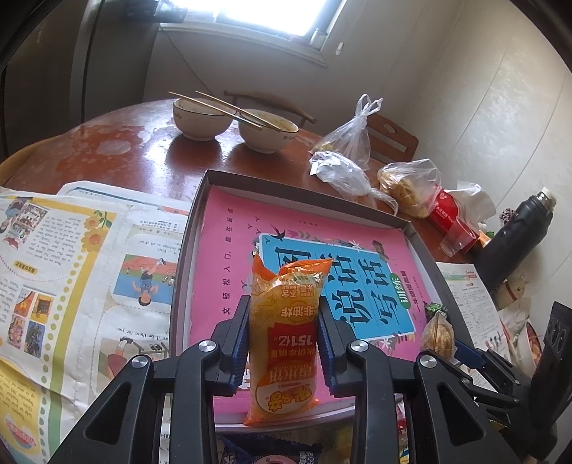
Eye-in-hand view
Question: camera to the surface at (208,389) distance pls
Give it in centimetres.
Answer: 6.0

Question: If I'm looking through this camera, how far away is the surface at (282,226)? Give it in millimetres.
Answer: 248

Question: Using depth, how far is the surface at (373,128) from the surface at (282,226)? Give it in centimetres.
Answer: 109.6

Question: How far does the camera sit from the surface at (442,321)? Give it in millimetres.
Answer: 164

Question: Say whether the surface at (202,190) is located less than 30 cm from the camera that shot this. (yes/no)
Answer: Yes

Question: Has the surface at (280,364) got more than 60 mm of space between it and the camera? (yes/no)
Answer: Yes

